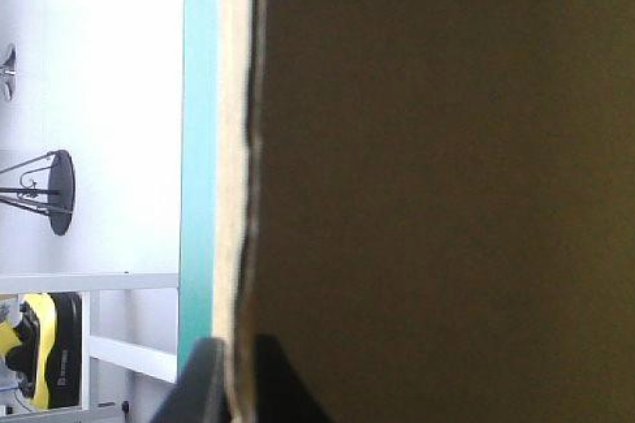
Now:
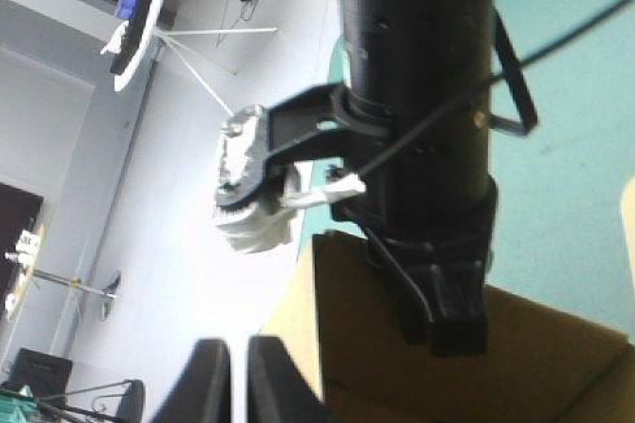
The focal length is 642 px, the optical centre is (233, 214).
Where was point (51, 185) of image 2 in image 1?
out of view
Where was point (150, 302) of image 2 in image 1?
[54, 67]
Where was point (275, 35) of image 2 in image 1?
out of view
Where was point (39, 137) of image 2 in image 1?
out of view
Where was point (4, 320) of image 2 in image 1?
out of view
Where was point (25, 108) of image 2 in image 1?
out of view
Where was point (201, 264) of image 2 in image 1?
[99, 12]
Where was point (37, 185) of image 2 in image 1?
out of view
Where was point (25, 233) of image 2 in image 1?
out of view
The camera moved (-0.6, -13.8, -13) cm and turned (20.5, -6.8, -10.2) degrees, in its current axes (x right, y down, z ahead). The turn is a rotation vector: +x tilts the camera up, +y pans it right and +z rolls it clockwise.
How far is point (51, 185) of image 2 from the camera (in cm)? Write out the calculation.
Same point in image 1: out of view, so can't triangulate
Depth ≈ 478.4 cm
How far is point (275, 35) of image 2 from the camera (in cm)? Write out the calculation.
Same point in image 1: out of view, so can't triangulate
Depth ≈ 323.2 cm
